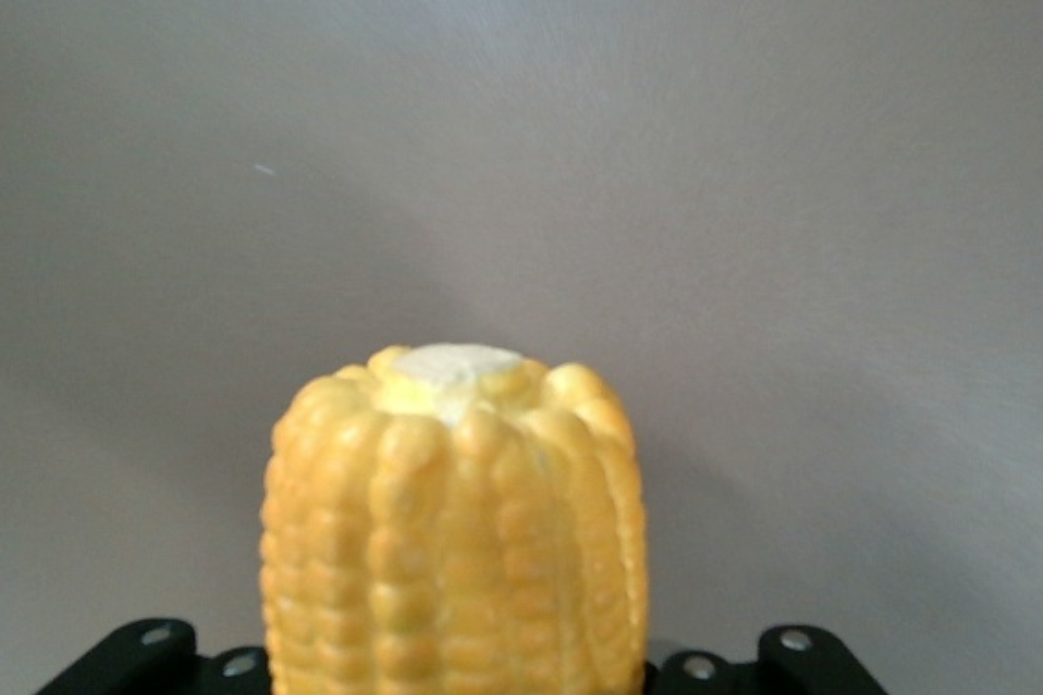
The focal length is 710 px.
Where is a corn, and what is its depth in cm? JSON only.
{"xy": [455, 603], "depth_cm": 8.2}
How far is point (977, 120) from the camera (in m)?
0.166
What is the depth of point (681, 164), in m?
0.174
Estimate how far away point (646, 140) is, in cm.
17.4
